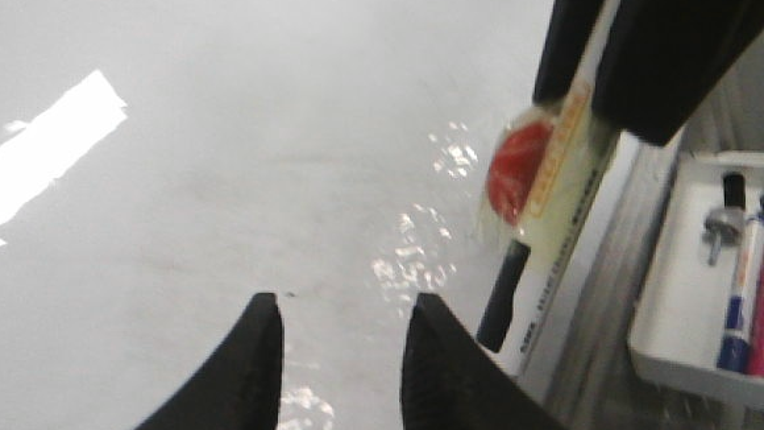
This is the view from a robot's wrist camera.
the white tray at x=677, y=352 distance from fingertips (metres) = 0.384
